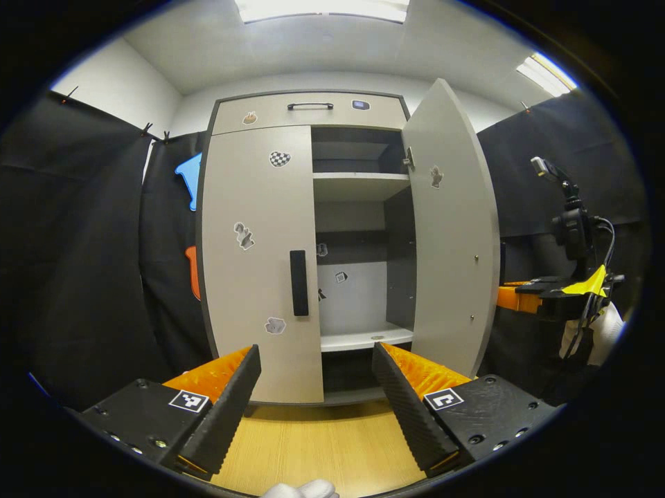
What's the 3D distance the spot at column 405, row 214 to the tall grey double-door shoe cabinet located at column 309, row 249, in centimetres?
About 28.2 centimetres.
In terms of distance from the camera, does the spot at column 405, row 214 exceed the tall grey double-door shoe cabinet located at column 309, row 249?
yes
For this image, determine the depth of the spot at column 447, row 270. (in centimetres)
The camera is 35.1 centimetres from the spot at column 447, row 270.
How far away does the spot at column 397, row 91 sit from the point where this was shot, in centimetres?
Looks like 111.6 centimetres.
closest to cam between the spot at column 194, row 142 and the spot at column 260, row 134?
Looks like the spot at column 260, row 134.
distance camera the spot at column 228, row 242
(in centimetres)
Roughly 41.8 centimetres from the viewpoint.
